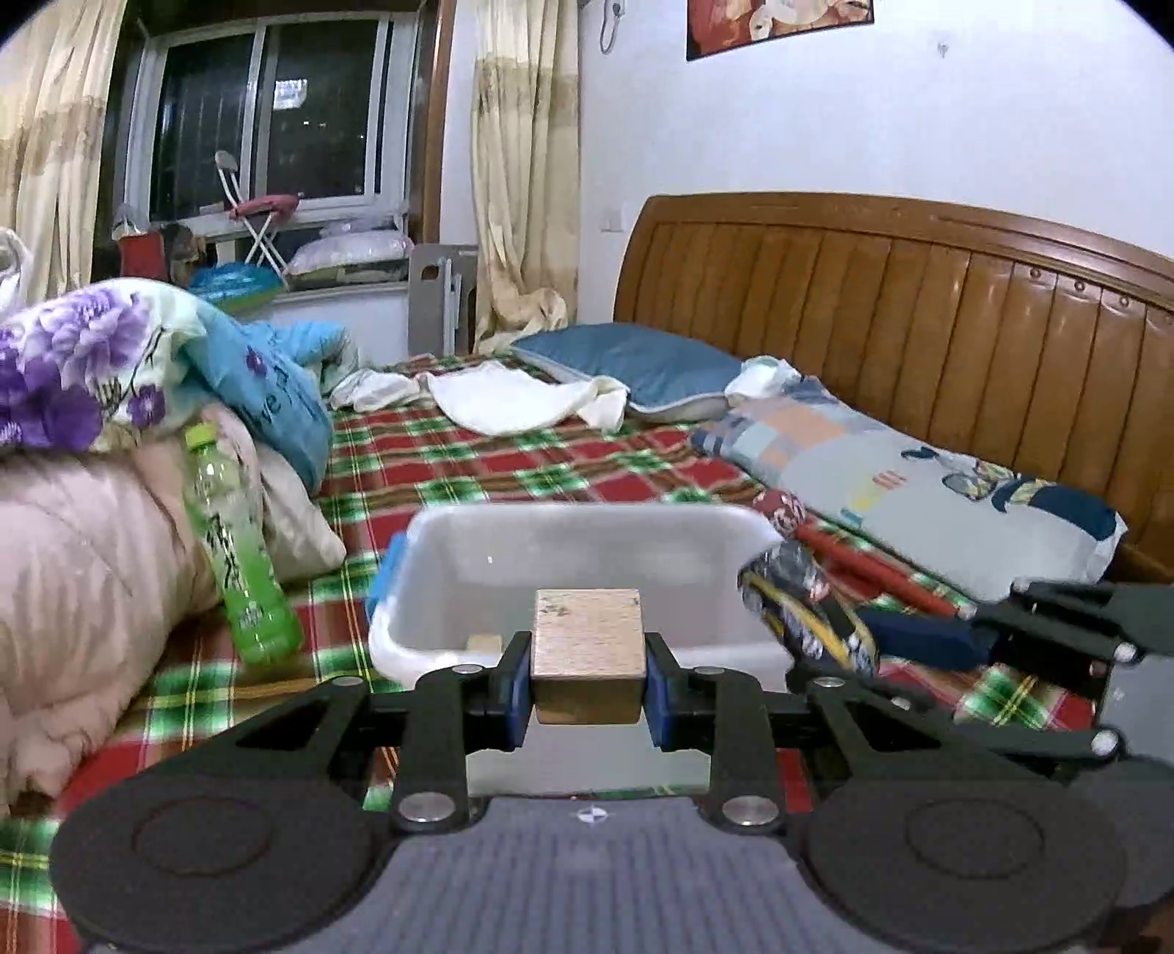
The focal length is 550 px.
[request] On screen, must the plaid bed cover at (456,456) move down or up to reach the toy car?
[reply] down
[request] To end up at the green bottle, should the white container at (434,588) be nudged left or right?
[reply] left
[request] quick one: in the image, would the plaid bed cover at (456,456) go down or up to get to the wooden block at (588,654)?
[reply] down
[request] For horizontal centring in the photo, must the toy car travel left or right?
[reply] left
